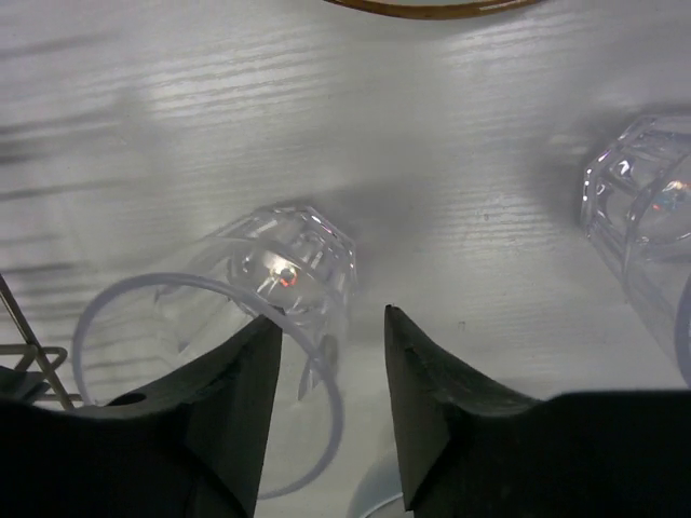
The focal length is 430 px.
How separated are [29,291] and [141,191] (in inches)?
3.60

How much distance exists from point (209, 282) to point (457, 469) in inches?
6.50

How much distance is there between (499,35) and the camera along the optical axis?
0.153m

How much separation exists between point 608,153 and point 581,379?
113 millimetres

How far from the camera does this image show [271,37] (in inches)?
6.33

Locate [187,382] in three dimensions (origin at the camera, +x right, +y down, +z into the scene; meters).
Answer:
(-0.031, 0.024, 0.083)

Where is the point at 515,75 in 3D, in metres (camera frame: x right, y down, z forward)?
(0.063, -0.070, 0.158)

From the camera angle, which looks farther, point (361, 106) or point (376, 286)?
point (376, 286)

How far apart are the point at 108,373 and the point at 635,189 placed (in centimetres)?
27.5

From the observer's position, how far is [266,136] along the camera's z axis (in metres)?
0.177

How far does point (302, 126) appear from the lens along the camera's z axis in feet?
0.571

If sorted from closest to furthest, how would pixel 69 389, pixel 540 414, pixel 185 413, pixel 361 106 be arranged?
pixel 540 414 → pixel 185 413 → pixel 361 106 → pixel 69 389

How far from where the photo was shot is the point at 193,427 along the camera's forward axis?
0.062 metres

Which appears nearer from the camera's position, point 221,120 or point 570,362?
point 221,120

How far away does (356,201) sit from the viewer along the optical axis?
185 mm

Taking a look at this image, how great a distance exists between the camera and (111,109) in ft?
0.585

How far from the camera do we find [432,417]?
6.4 cm
